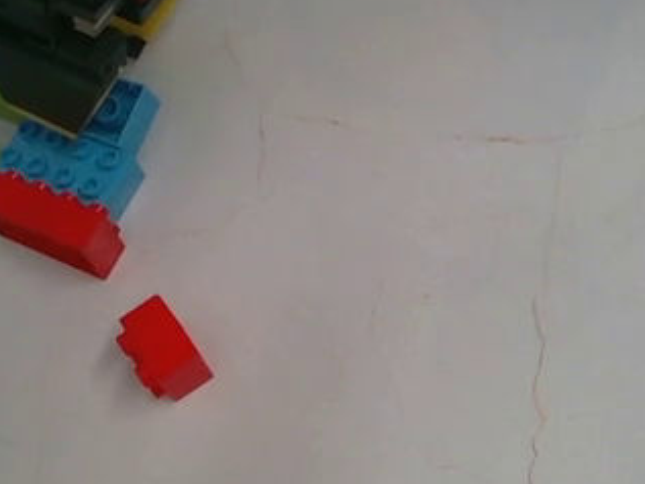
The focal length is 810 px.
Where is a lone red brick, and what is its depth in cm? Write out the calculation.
Position in the image: (164, 346)
Edge pixels: (134, 309), (186, 392)
Size in pixels = √((186 - 134)² + (392 - 309)²) = 98 px
Physical size ≈ 4.0 cm
Distance from the camera = focal length × physical size / size in pixels = 810 × 4.0 / 98 = 33.1 cm
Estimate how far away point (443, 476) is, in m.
0.300
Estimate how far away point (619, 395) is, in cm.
30.0
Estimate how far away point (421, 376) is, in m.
0.317
